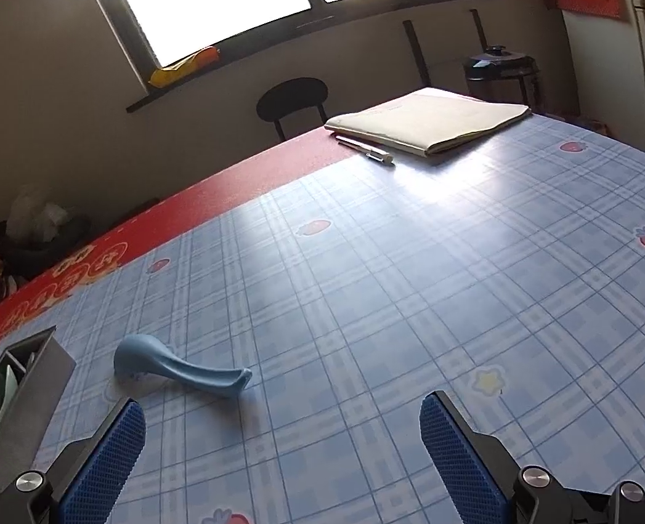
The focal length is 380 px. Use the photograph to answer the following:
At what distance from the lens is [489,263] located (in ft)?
0.719

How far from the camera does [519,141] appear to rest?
0.345m

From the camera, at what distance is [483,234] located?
0.800 feet

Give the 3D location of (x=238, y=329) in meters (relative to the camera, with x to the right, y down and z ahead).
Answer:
(-0.056, 0.045, 0.248)

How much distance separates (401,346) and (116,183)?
130.3cm

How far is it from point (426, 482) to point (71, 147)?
1413 mm

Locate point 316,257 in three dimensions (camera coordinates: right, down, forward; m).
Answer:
(-0.005, -0.004, 0.290)

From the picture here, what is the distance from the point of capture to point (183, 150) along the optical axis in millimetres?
1224

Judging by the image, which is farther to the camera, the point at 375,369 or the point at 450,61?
the point at 450,61

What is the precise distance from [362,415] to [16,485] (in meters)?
0.143

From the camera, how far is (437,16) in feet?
4.045

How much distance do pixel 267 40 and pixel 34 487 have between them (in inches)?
53.76

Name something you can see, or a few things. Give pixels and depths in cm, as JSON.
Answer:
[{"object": "pen", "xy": [365, 149], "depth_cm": 43.6}]

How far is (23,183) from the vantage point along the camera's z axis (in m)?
1.061

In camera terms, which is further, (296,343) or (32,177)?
(32,177)

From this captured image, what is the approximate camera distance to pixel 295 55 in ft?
3.910

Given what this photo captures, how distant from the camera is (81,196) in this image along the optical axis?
1.166 metres

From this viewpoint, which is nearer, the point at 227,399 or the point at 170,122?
the point at 227,399
